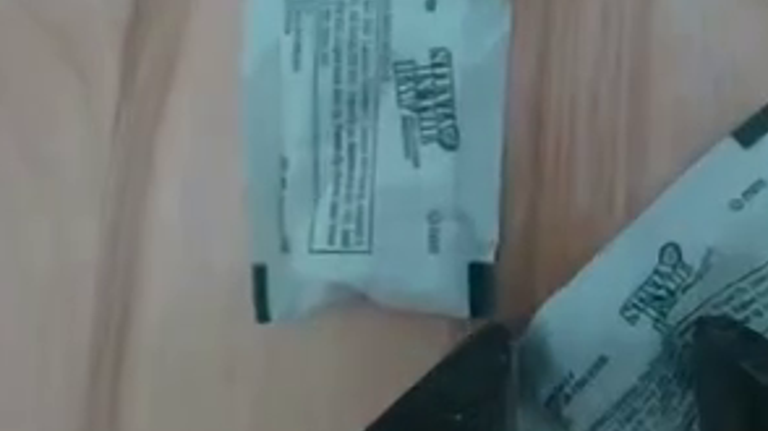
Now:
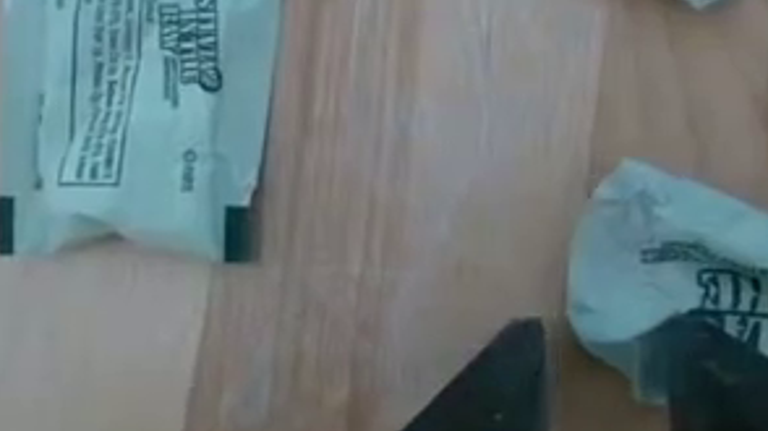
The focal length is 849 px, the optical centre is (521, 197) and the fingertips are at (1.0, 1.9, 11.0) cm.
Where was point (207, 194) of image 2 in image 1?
[453, 255]
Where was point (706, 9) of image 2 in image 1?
out of view
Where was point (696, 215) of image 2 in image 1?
out of view
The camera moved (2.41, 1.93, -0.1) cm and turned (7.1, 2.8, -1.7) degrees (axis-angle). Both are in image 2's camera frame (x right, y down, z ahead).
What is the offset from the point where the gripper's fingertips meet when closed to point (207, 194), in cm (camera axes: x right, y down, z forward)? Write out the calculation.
In image 1: (453, 255)
Lens distortion: small
Without the rotation = (453, 255) rotated by (-7.1, -2.8, 1.7) degrees = (406, 360)
Disparity in x = 406 - 207 = 199 px
Pixels from centre = 406 - 521 = -115 px
Depth = (focal length · move right - pixels from centre · move ahead) / disparity = (849 · 2.41 - (-115) · (-0.1)) / 199 = (2046.09 - 11.5) / 199 = 2034.59 / 199 = 10.2 cm
Right of the camera = (x - centre x) · depth / focal length = (207 - 521) · 10.2 / 849 = -3.8 cm
Down from the camera = (y - centre y) · depth / focal length = (194 - 197) · 10.2 / 849 = 0.0 cm
From the fingertips = (right, down, depth) - fingertips = (-3.8, 0.0, 10.2) - (1.0, 1.9, 11.0) = (-4.8, -1.9, -0.8) cm
If I closed now, would that point be between the fingertips? no
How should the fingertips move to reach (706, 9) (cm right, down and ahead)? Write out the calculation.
In image 1: out of view, so can't triangulate
Depth ≈ 10.9 cm
Right of the camera = (x - centre x) · depth / focal length = (706 - 521) · 10.9 / 849 = 2.4 cm
Down from the camera = (y - centre y) · depth / focal length = (9 - 197) · 10.9 / 849 = -2.4 cm
From the fingertips = (right, down, depth) - fingertips = (2.4, -2.4, 10.9) - (1.0, 1.9, 11.0) = (1.4, -4.3, -0.1) cm
If I closed now, would that point be between the fingertips? no
